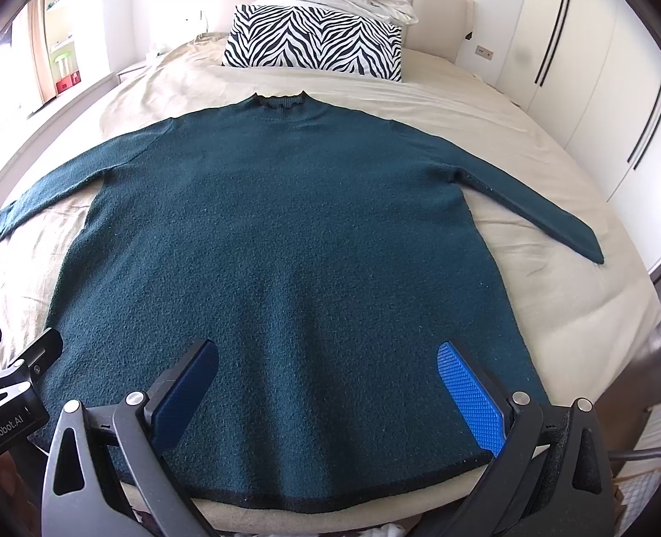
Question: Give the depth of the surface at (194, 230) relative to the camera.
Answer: approx. 9.7 inches

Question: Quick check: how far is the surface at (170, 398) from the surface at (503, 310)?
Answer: approx. 10.9 inches

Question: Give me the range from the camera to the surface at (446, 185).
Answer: approx. 13.2 inches

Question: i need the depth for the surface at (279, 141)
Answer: approx. 14.3 inches

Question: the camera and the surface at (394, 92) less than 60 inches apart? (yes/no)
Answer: yes

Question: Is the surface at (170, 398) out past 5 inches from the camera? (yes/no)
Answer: no

